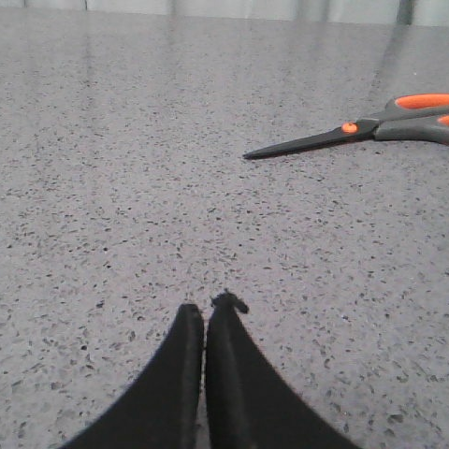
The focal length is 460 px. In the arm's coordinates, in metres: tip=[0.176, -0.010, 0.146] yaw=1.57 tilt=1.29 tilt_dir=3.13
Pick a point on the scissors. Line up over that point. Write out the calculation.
Scissors: pixel (448, 119)
Spot straight below the gripper: (197, 425)
Error right in the picture ≈ 0.168 m
Error up in the picture ≈ 0.215 m
Picture right, in the arm's axes = (cos(yaw), sin(yaw)) = (cos(1.57), sin(1.57)) = (0.001, 1.000)
Picture up, in the arm's axes = (-sin(yaw), cos(yaw)) = (-1.000, 0.001)
Move = error right × picture right + error up × picture up = 0.168 × (0.001, 1.000) + 0.215 × (-1.000, 0.001) = (-0.215, 0.168) m
Target = tip + move = (0.176, -0.010) + (-0.215, 0.168) = (-0.039, 0.158) m
Length of the move = √((-0.215)² + 0.168²) = 0.273 m
Already lined up (within 0.02 m)? 0.273 ≥ 0.02, so no
